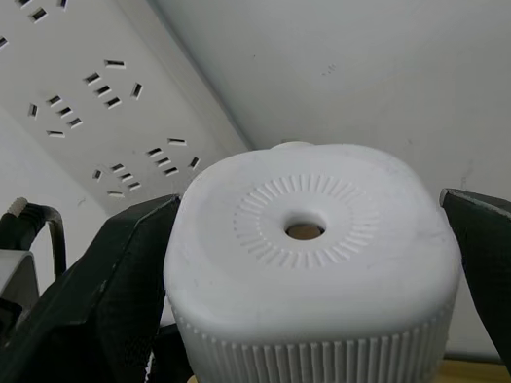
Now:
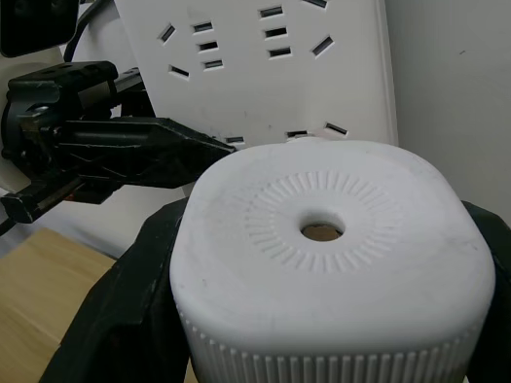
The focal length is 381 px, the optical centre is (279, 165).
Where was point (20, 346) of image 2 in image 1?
out of view
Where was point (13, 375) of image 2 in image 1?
out of view
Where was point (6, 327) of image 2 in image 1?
out of view
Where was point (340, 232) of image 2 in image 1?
on the gripper
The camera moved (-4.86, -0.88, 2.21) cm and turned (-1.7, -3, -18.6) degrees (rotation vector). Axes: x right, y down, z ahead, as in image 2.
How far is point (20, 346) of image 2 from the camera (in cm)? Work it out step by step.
Same point in image 1: out of view, so can't triangulate
Depth: about 37.0 cm
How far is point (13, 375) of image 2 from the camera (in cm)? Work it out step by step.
Same point in image 1: out of view, so can't triangulate
Depth: about 34.5 cm
